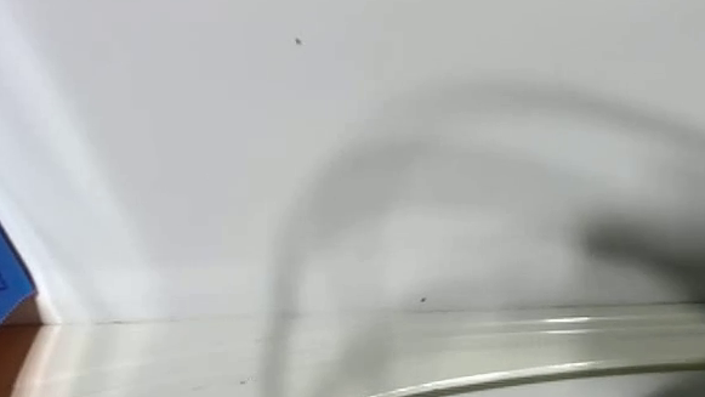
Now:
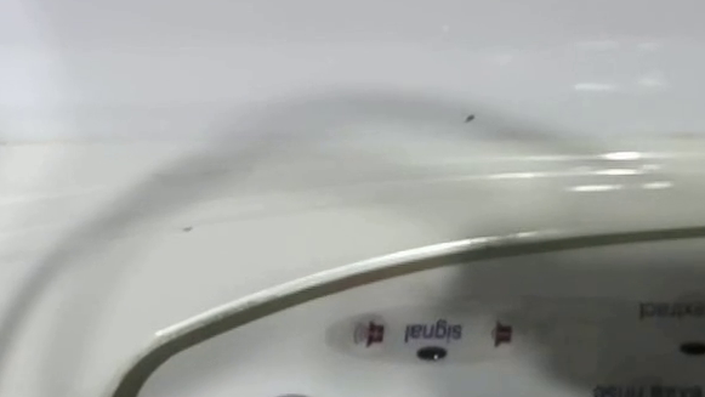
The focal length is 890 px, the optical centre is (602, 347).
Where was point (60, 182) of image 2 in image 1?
[158, 350]
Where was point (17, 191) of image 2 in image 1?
[131, 357]
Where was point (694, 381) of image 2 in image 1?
out of view
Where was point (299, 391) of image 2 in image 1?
out of view
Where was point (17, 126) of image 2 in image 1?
[128, 312]
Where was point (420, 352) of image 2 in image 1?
out of view
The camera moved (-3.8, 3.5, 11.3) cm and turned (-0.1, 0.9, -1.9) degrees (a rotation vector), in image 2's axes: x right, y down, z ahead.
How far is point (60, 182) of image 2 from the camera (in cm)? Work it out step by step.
In image 1: (158, 350)
Lens distortion: small
Without the rotation = (158, 350) rotated by (0.1, -0.9, 1.9) degrees = (141, 333)
Shift in y = 333 − 182 = 151 px
Pixels from centre = 333 − 347 = -14 px
Depth = (focal length × move down − pixels from centre × move ahead) / shift = (890 × 3.5 − (-14) × 11.3) / 151 = (3115 − (-158.2)) / 151 = 3273.2 / 151 = 21.7 cm
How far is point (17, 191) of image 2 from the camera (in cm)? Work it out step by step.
In image 1: (131, 357)
Lens distortion: small
Without the rotation = (131, 357) rotated by (0.1, -0.9, 1.9) degrees = (113, 340)
Shift in y = 340 − 191 = 149 px
Pixels from centre = 340 − 347 = -7 px
Depth = (focal length × move down − pixels from centre × move ahead) / shift = (890 × 3.5 − (-7) × 11.3) / 149 = (3115 − (-79.1)) / 149 = 3194.1 / 149 = 21.4 cm
